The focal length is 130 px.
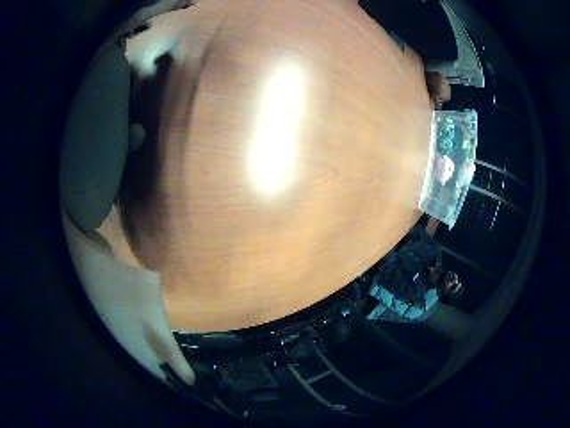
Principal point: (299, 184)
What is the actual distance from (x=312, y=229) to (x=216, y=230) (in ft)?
0.33

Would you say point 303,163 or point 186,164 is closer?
point 186,164

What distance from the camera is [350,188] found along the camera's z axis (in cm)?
16.1

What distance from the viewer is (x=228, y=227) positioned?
0.10 m

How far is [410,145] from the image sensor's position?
9.46 inches

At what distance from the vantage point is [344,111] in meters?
0.12

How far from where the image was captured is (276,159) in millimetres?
104

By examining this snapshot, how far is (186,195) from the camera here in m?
0.08

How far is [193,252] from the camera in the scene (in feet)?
0.29

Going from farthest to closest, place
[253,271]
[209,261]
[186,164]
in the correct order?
1. [253,271]
2. [209,261]
3. [186,164]

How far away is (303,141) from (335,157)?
0.04 meters

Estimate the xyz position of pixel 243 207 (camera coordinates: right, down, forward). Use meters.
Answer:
(-0.047, 0.020, 0.102)

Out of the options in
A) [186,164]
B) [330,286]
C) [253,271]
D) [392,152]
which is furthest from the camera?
[330,286]

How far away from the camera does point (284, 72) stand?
0.09 meters

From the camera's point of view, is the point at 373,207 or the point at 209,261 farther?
the point at 373,207

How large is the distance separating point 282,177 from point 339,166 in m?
0.07

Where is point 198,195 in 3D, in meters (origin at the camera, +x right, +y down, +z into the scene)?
(-0.075, 0.009, 0.081)

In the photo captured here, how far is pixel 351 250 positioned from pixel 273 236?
0.559ft

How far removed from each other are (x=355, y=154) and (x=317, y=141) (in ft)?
0.19

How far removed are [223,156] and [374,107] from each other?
0.18 metres

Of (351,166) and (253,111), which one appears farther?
(351,166)

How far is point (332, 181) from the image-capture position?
14.2cm

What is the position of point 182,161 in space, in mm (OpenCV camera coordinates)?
(-80, -14, 70)
